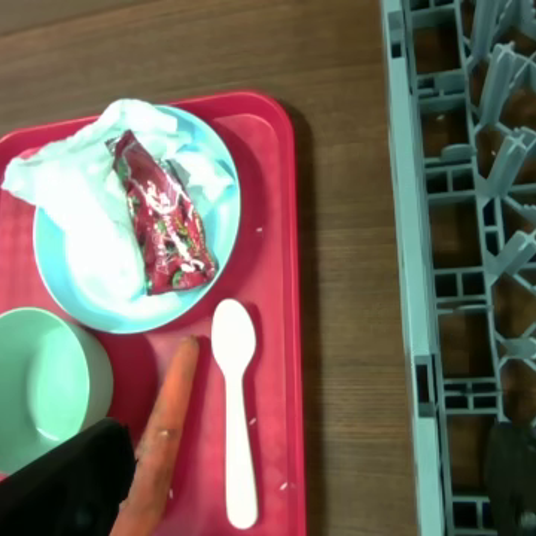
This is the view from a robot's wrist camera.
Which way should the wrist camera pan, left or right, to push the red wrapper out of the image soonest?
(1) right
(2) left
1
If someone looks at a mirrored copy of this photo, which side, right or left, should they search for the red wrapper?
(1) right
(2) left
1
